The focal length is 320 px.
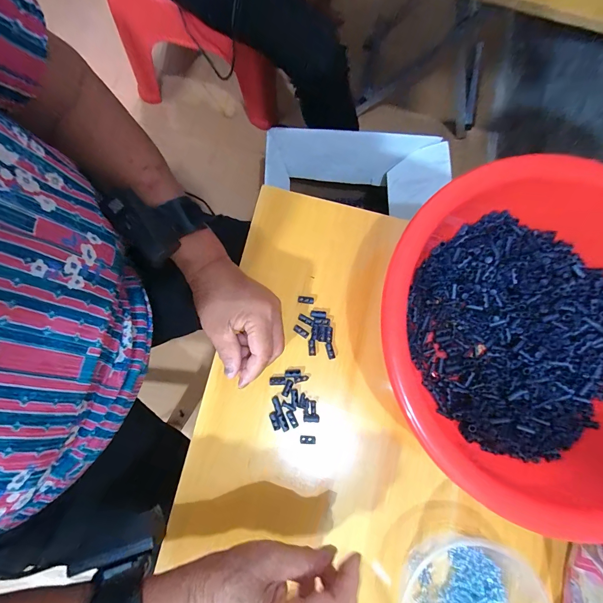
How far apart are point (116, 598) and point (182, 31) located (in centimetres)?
89.2

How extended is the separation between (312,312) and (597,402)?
1.102 ft

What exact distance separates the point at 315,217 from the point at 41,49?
276 millimetres

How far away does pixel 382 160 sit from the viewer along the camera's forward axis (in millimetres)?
719

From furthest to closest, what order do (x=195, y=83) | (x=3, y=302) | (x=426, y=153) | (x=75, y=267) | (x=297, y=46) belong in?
(x=195, y=83), (x=426, y=153), (x=297, y=46), (x=75, y=267), (x=3, y=302)

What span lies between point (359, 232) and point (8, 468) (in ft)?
1.216

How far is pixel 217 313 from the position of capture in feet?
1.037

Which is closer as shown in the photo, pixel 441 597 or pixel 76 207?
pixel 76 207

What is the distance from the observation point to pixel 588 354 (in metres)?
0.365

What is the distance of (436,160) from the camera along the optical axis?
68.9cm

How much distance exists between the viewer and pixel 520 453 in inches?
13.19

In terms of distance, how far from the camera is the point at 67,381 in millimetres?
241

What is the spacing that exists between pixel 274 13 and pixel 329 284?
0.527 meters

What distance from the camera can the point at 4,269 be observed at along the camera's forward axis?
0.197m

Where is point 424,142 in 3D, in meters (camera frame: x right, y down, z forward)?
(0.262, -0.341, 0.690)

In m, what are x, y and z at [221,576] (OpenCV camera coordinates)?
(-0.062, 0.215, 0.252)

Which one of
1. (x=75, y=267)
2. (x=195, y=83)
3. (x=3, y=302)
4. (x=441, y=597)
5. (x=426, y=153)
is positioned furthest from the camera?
(x=195, y=83)

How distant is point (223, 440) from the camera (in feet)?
1.166

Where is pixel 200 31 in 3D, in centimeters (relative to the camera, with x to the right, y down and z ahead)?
(-20.4, -54.4, 65.1)

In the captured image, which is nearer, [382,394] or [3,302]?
[3,302]

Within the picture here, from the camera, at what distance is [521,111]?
3.074ft

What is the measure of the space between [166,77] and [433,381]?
1061 millimetres

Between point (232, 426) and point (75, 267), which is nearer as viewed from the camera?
point (75, 267)
